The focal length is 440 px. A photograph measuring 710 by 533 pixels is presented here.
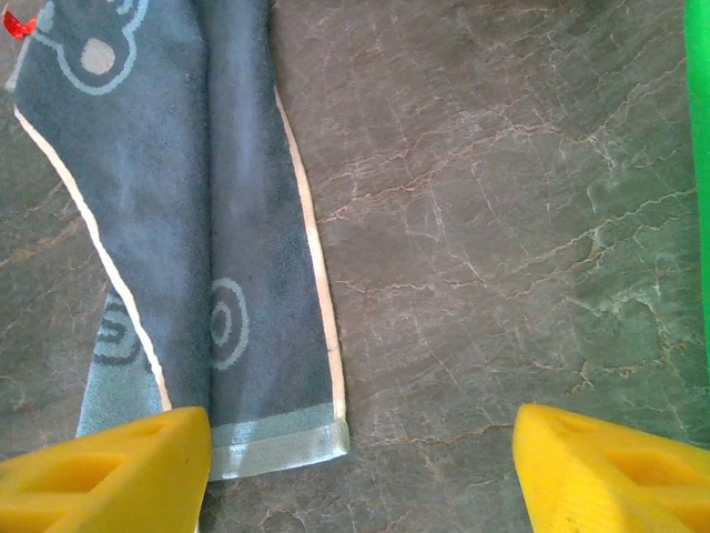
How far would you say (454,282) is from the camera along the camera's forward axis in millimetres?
202

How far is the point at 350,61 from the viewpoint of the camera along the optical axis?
245 millimetres

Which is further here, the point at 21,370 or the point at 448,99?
the point at 21,370

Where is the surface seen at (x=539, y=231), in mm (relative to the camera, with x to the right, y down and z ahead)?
(81, -14, 194)

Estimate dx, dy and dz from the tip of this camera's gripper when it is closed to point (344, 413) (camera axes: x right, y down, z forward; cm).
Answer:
(-0.8, 3.6, 11.2)

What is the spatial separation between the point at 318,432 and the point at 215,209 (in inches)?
5.43

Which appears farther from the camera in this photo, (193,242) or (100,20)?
(100,20)

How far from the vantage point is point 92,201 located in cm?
28.0

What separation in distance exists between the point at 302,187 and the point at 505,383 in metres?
0.142

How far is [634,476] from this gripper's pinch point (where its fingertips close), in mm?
51

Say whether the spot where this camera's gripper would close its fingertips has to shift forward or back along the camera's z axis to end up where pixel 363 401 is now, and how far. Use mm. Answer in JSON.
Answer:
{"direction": "forward", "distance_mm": 112}

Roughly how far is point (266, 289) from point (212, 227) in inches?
2.10

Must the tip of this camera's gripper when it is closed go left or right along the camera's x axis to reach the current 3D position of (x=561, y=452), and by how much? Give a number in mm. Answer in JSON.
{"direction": "right", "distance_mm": 34}

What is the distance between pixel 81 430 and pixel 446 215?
224 millimetres

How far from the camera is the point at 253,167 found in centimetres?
25.1

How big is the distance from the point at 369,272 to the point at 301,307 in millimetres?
40

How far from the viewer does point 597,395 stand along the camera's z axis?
0.175 meters

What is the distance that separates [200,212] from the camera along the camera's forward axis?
243 millimetres

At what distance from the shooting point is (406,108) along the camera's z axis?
0.748ft

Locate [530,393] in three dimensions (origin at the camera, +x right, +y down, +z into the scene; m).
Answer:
(0.072, 0.055, 0.183)

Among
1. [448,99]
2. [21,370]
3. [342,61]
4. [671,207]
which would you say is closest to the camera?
[671,207]

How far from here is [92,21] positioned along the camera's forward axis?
29.3 cm

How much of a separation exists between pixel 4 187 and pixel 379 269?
30.2 centimetres

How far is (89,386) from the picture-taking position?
23.9 centimetres

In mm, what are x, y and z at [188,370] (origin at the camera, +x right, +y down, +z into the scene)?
(-87, 55, 220)

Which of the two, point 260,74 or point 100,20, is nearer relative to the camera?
point 260,74

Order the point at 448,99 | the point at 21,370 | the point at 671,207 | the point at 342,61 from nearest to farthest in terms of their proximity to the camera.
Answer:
the point at 671,207 < the point at 448,99 < the point at 342,61 < the point at 21,370
